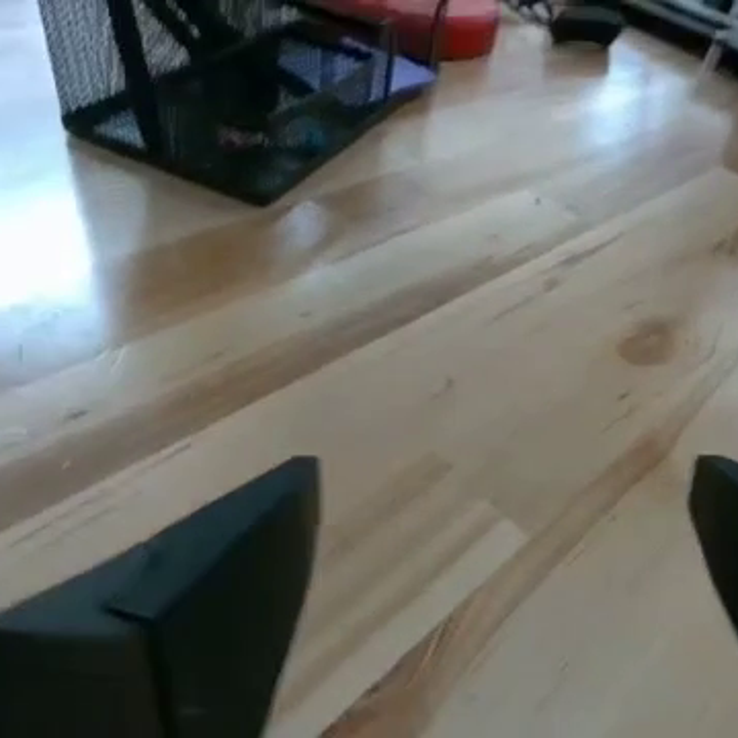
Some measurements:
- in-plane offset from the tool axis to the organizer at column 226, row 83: 4.7 in left / 3.1 in up.
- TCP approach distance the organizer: 9.6 in.
